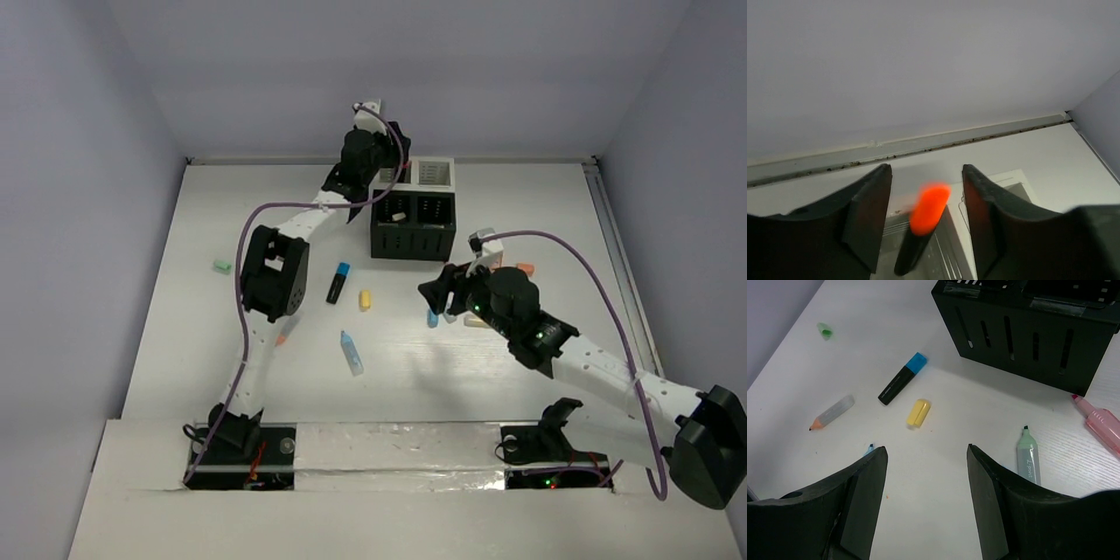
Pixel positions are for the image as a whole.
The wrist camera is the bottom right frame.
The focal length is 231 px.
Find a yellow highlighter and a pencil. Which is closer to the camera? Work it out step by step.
Yellow highlighter: pixel (918, 413), depth ≈ 34.8 cm
Pencil: pixel (833, 412), depth ≈ 42.2 cm
Comparison: 34.8 < 42.2
Answer: yellow highlighter
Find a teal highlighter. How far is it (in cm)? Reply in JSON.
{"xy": [1028, 461], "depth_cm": 27.2}
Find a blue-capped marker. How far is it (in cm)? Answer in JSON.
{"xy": [901, 386], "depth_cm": 38.8}
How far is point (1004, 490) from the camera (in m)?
0.078
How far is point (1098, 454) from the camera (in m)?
0.258
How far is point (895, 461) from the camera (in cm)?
35.0
